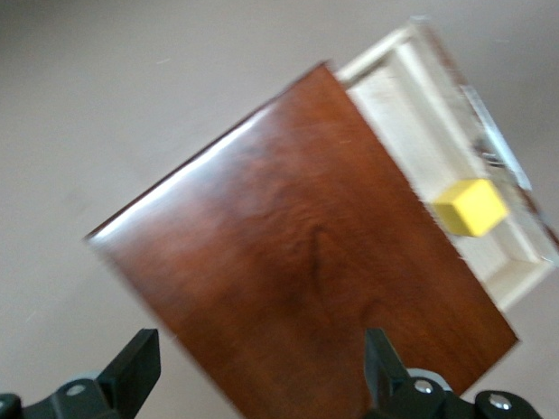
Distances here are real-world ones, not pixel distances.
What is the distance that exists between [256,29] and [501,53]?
0.393m

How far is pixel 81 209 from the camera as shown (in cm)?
48.2

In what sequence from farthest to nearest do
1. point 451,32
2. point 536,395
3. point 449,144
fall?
1. point 536,395
2. point 451,32
3. point 449,144

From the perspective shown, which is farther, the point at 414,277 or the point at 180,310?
the point at 414,277

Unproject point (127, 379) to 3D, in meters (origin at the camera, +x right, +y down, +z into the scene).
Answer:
(-0.054, 0.060, 0.123)

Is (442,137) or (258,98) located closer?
(442,137)

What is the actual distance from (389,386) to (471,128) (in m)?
0.358

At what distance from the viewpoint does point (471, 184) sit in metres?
0.398

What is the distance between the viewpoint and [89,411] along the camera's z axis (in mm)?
97

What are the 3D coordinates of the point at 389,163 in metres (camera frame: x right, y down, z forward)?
(0.101, -0.042, 0.321)

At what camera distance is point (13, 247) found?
1.550 feet

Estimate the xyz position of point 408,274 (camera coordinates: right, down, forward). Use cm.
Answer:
(12.2, 6.2, 32.8)

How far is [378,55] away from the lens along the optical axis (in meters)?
0.377

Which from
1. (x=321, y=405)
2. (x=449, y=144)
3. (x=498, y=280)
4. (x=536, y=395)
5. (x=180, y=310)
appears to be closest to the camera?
(x=180, y=310)

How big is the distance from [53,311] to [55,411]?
1.527 ft

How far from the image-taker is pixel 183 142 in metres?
0.498

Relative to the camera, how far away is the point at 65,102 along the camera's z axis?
1.552 ft

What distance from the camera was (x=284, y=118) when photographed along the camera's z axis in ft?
1.009

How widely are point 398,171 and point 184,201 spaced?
0.638ft

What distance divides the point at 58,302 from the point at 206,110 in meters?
0.337

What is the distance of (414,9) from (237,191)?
44.4cm

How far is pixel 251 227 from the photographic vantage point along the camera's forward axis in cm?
30.6
